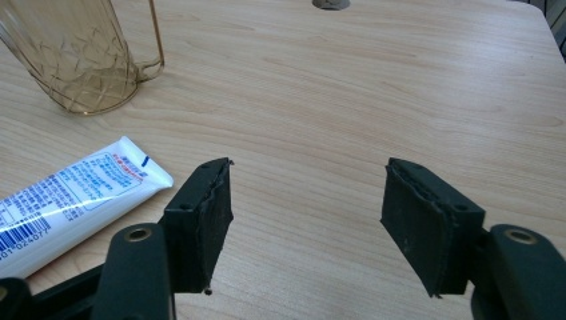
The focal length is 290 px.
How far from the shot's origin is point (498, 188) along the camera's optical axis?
0.614ft

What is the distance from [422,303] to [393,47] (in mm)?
250

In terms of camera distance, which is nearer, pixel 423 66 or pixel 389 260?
pixel 389 260

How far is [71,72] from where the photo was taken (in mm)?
219

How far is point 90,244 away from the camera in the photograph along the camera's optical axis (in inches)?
6.47

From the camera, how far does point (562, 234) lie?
16.7 cm

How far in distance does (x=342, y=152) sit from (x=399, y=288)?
0.095m

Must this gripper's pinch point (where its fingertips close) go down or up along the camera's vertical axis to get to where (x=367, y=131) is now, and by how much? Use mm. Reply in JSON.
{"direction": "up", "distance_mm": 28}

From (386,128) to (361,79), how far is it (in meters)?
0.065

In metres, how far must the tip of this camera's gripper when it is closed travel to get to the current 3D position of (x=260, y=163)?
0.093

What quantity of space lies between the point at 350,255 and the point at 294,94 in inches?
5.74

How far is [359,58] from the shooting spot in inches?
11.35

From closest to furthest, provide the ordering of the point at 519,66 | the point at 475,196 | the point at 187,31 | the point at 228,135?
1. the point at 475,196
2. the point at 228,135
3. the point at 519,66
4. the point at 187,31

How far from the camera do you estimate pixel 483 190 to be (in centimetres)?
18.6

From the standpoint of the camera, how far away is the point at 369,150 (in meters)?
0.209

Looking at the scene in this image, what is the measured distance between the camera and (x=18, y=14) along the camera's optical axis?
186 mm

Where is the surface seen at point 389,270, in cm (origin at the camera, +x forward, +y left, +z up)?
(15.4, -5.7, -5.9)

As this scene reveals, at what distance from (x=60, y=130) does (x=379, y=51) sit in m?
0.296

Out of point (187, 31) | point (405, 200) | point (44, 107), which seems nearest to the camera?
point (405, 200)

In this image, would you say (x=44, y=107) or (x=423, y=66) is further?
(x=423, y=66)

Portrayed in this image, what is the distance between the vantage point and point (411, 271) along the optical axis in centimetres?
15.4

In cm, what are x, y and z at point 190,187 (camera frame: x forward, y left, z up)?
(7.9, 2.5, -0.8)

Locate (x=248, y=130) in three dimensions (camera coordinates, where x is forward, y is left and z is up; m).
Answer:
(0.224, 0.026, 0.023)

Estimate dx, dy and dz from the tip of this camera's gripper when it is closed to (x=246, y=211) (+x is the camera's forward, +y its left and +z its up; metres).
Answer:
(0.066, 0.031, -0.025)

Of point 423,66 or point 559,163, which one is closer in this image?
point 559,163

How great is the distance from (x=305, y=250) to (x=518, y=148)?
0.576 ft

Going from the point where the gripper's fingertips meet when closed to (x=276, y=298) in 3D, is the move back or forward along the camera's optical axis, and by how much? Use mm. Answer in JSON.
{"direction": "forward", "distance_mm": 34}
